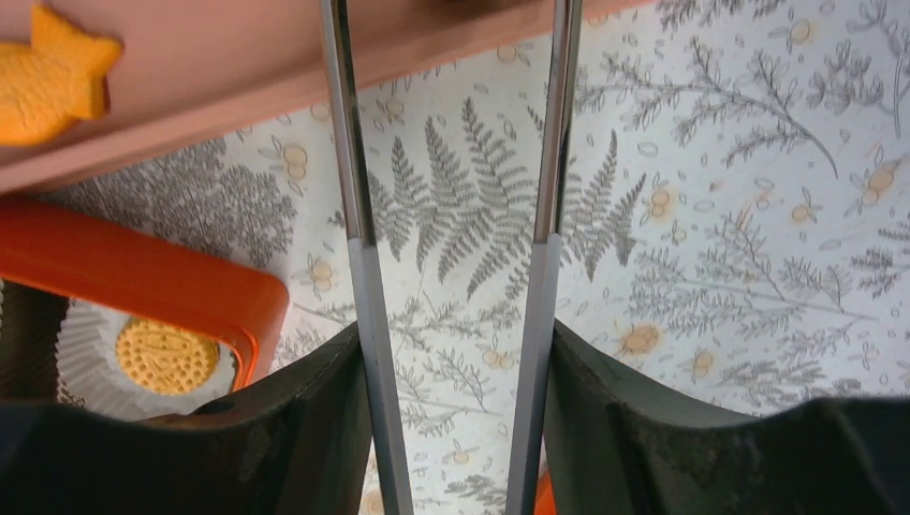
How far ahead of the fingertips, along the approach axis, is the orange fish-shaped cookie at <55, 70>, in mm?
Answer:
81 mm.
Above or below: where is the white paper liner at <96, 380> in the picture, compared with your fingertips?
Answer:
Below.
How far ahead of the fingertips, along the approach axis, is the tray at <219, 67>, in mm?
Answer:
98 mm.
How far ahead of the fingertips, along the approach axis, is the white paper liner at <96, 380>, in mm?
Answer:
24 mm.
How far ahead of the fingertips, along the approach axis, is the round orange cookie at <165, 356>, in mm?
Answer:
33 mm.
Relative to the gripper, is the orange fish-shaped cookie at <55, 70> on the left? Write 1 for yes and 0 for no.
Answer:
1
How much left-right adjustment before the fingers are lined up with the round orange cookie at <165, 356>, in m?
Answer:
Left 0.150 m.
